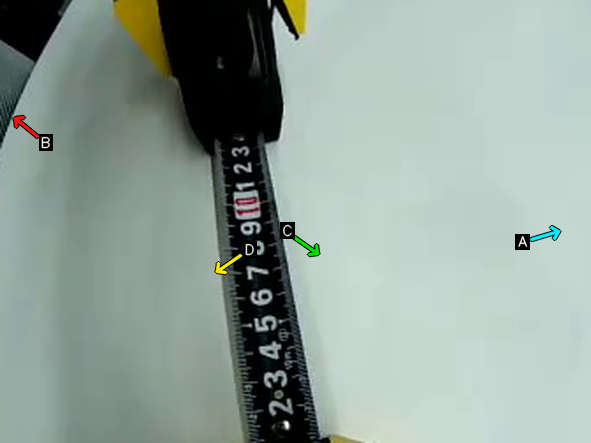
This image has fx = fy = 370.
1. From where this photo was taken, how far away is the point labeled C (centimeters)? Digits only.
15
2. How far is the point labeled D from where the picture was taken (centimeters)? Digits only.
15
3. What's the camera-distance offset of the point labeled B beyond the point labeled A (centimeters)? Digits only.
7
